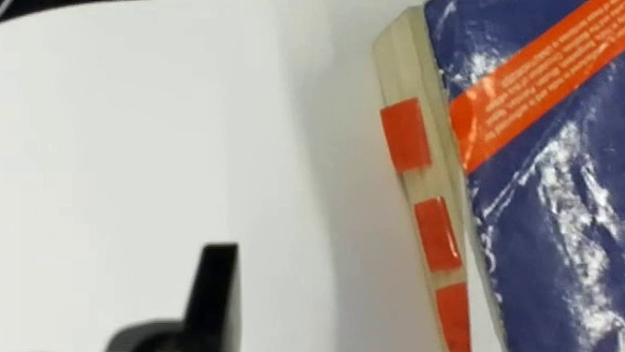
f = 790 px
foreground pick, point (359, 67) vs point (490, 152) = point (490, 152)
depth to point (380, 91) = 0.329 m
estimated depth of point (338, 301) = 0.303 m
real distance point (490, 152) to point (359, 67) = 0.075 m
